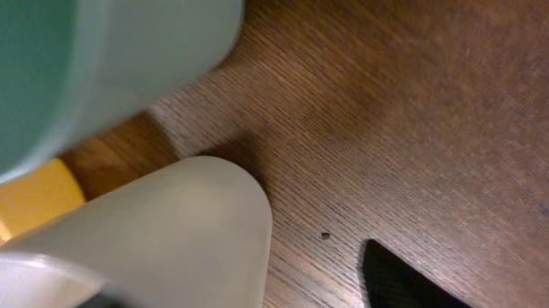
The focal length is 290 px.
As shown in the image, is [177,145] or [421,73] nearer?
[421,73]

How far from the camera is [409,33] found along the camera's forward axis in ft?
0.336

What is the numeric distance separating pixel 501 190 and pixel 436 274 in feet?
0.152

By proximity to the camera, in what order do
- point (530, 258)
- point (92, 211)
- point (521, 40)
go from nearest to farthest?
point (92, 211)
point (521, 40)
point (530, 258)

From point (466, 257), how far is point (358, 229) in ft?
0.154

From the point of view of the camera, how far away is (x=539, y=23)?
0.094 meters

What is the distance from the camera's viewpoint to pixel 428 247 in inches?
4.98

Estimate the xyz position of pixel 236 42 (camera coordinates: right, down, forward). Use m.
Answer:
(-0.015, -0.045, 0.115)

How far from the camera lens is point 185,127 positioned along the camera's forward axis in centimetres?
13.2

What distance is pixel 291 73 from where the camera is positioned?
11.5 centimetres

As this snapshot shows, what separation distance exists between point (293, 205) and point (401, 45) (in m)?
0.079

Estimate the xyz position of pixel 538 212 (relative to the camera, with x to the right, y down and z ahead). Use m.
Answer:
(0.103, 0.023, 0.113)

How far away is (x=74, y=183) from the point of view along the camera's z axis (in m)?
0.150

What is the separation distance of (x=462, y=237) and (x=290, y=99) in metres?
0.094

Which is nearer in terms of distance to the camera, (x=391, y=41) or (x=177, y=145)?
(x=391, y=41)

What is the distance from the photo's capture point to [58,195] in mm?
138

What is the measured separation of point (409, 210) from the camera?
0.404 feet

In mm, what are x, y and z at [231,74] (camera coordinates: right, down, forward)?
(-18, -33, 120)

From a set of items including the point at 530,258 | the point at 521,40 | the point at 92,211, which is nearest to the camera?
the point at 92,211

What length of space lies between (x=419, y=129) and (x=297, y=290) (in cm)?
9.9

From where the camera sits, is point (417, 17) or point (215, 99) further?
point (215, 99)

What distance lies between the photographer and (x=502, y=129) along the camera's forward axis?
0.106 metres

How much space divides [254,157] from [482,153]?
91mm
